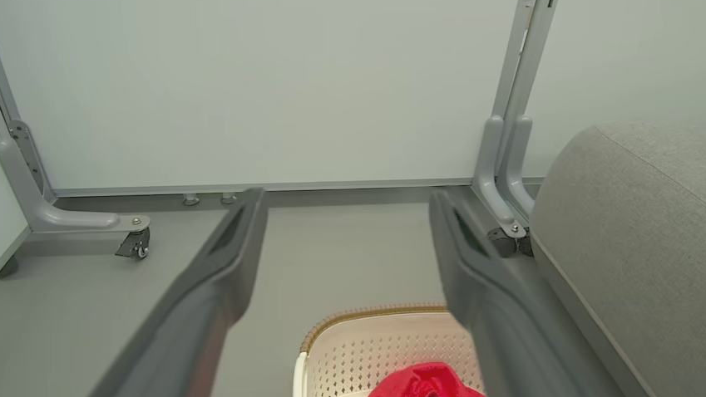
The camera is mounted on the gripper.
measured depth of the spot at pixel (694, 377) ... 43.6 cm
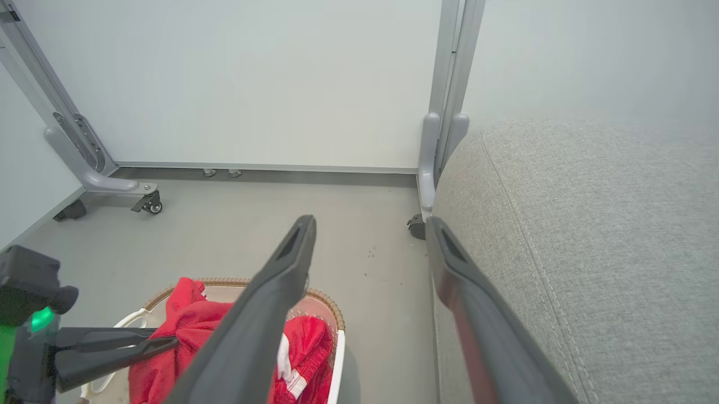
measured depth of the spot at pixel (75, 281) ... 60.4 cm
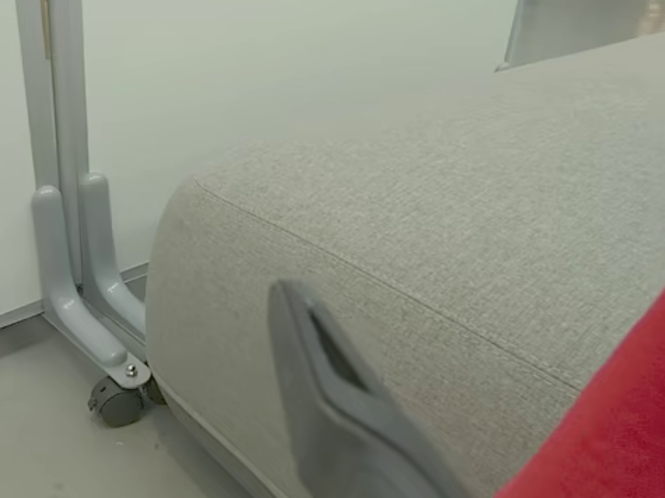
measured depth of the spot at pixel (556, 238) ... 50.9 cm
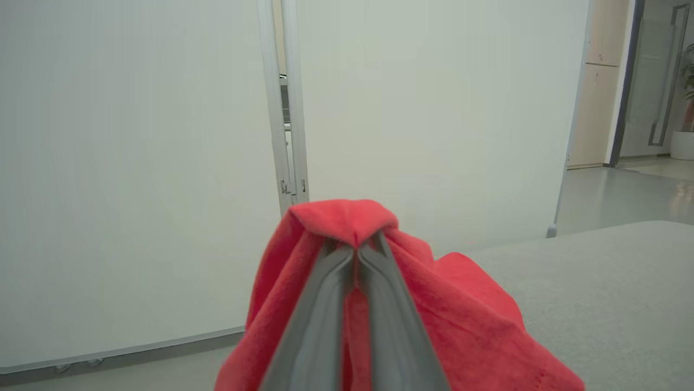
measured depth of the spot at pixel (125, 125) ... 58.6 cm
